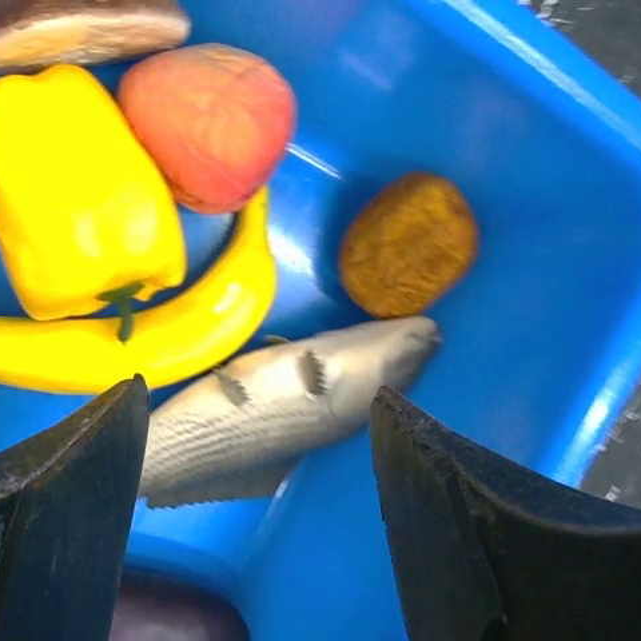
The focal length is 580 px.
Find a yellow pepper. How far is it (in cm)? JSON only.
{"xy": [83, 217], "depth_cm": 19.0}
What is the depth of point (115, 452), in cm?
12.1
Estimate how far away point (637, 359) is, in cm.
18.5
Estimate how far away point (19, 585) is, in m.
0.076
